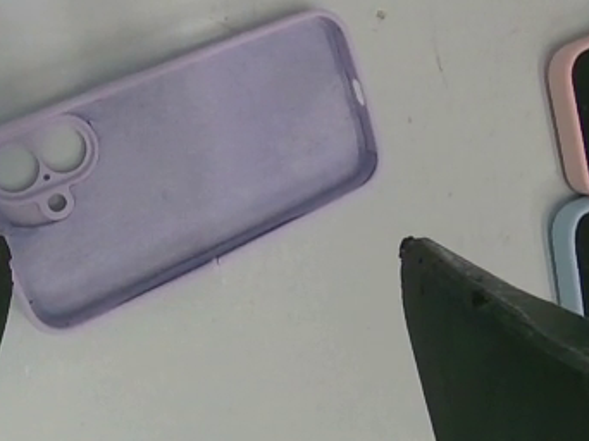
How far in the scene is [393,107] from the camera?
0.292 metres

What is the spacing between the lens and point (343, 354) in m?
0.301

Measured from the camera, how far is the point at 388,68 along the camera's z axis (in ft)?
0.943

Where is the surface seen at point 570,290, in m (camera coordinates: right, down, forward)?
(0.133, 0.033, 0.348)

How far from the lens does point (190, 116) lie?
0.813 feet

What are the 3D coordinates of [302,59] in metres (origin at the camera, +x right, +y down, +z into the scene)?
(0.003, -0.064, 0.267)

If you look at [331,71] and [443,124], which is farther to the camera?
[443,124]

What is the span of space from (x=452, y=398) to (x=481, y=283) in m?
0.022

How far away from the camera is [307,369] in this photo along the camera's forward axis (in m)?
0.293

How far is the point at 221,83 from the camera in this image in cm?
25.2

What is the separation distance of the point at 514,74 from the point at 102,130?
19.5cm

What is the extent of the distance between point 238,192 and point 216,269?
0.031 meters

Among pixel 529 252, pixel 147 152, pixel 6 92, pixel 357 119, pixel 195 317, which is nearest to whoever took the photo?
pixel 6 92

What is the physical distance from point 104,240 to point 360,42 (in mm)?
132

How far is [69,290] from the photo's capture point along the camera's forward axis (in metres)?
0.237

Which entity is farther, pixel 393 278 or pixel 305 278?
pixel 393 278

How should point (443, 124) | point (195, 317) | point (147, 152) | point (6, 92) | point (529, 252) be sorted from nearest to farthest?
1. point (6, 92)
2. point (147, 152)
3. point (195, 317)
4. point (443, 124)
5. point (529, 252)

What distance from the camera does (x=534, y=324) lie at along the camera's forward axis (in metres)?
0.099

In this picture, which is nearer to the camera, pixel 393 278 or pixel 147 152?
pixel 147 152

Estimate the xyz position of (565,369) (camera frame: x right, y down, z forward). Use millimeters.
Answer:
(32, 17, 86)

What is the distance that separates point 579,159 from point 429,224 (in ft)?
0.275

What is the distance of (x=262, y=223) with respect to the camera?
0.270m

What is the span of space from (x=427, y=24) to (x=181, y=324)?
16.4cm
